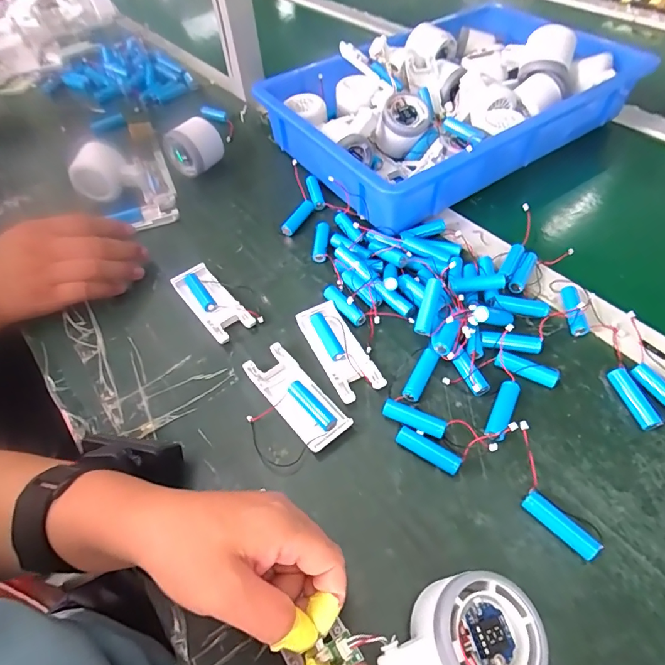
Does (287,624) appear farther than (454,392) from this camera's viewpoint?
No

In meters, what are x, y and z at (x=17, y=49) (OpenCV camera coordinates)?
(-0.573, -0.515, 0.789)

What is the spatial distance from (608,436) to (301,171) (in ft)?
1.382

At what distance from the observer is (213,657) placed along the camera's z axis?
265 mm

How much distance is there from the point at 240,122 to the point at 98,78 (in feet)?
1.035

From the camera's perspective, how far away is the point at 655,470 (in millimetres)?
317

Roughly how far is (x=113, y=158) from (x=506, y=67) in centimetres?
52.2

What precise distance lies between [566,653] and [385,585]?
0.112 meters

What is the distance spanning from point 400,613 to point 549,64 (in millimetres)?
612

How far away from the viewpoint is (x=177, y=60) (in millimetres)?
755

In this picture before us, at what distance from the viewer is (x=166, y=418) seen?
364mm

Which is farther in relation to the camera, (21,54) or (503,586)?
(21,54)

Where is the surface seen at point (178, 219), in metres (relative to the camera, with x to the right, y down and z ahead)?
(-0.190, -0.139, 0.532)

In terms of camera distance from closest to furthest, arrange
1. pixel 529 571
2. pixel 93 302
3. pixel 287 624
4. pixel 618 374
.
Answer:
1. pixel 287 624
2. pixel 529 571
3. pixel 618 374
4. pixel 93 302

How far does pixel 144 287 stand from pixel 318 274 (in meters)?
0.186

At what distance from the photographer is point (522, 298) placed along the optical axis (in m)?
0.408

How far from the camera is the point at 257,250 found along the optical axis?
1.601 ft

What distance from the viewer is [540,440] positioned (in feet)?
1.098

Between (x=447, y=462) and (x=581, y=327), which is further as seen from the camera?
(x=581, y=327)

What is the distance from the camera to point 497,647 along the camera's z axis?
0.219 m

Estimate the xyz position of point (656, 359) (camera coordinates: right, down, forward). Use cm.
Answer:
(27.7, 2.3, 36.6)

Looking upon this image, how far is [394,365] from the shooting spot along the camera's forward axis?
0.380 metres

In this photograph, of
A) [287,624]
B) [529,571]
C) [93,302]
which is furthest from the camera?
[93,302]
